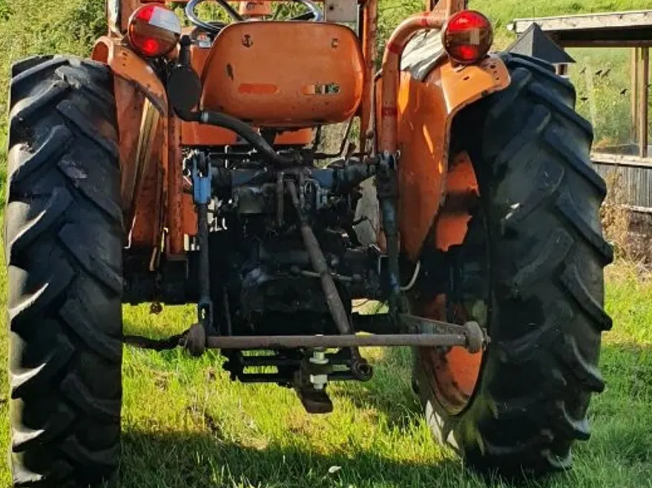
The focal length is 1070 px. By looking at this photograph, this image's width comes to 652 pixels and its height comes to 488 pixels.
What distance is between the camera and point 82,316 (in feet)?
10.4

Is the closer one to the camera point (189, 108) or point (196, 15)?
point (189, 108)

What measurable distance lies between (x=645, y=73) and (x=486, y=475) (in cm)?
1127

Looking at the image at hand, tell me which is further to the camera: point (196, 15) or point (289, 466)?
point (196, 15)

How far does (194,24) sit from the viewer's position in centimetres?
444

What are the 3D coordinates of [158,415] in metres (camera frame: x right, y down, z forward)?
(-0.68, 0.70, 4.30)

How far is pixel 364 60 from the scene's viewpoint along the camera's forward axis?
12.4ft

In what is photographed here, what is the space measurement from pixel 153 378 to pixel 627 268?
591cm

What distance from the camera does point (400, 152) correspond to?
3841 millimetres

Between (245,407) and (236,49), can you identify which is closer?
(236,49)

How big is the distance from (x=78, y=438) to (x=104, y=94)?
1.12 metres

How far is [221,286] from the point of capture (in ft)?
12.7

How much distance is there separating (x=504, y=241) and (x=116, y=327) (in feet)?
4.17

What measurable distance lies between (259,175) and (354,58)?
0.53 m

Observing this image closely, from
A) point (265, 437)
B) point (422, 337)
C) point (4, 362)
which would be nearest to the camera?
point (422, 337)

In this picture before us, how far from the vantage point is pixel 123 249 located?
3764mm

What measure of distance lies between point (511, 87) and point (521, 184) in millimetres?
373

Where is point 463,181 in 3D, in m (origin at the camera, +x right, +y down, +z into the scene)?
(0.50, -0.23, 3.91)

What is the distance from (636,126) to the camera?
15.1m

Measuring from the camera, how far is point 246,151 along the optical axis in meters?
4.43

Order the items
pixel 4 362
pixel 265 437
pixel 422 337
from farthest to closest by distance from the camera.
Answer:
pixel 4 362, pixel 265 437, pixel 422 337

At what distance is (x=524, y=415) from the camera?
3.56 metres

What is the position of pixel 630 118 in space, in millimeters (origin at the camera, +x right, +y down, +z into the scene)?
(5269, -2172, 18810)
